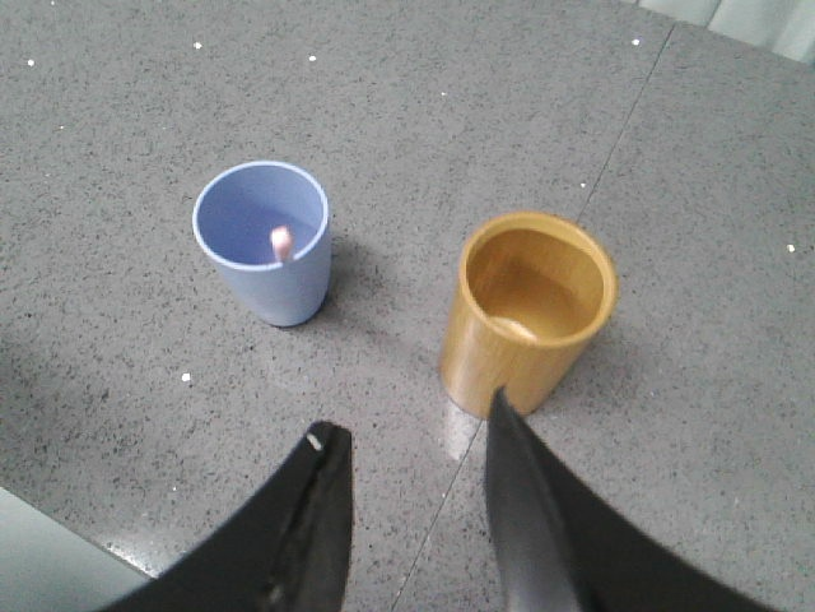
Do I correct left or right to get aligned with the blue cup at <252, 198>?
left

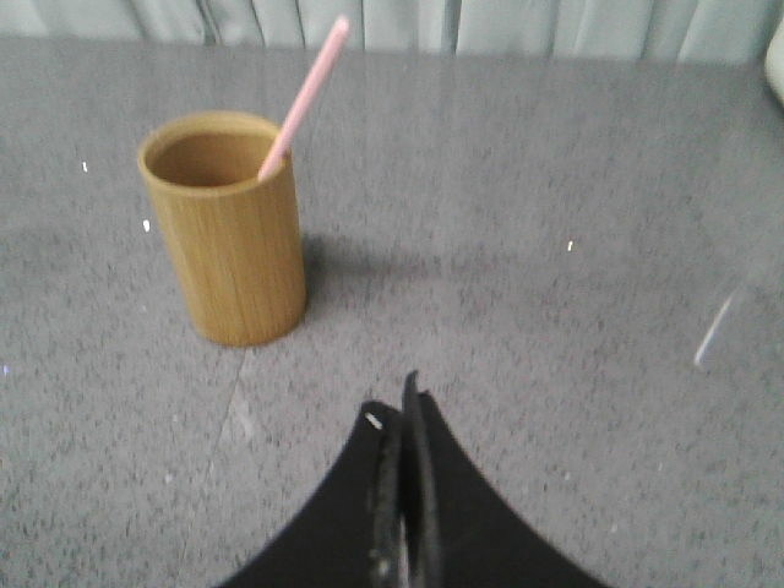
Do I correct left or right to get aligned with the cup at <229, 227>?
left

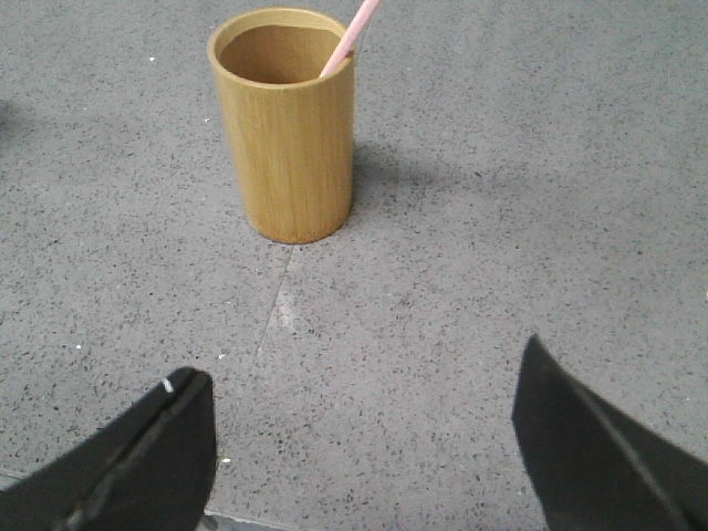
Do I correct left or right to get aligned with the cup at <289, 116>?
left

